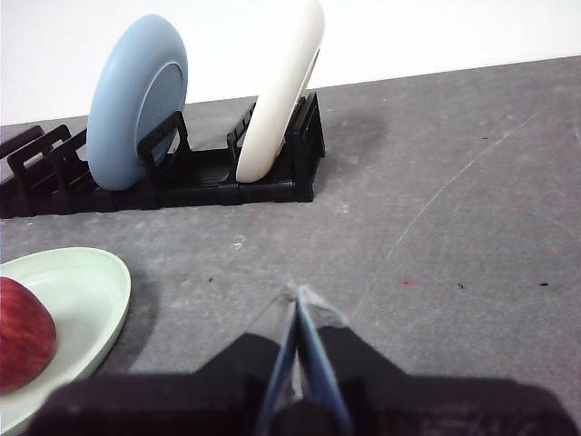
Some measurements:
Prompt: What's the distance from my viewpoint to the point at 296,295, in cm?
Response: around 12.3 centimetres

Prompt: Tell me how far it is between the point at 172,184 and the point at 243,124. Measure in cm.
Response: around 11.8 centimetres

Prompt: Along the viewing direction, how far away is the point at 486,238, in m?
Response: around 0.328 metres

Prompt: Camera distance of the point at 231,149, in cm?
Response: around 41.1 centimetres

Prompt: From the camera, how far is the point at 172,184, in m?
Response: around 0.482 metres

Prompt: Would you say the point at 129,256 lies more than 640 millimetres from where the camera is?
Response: no

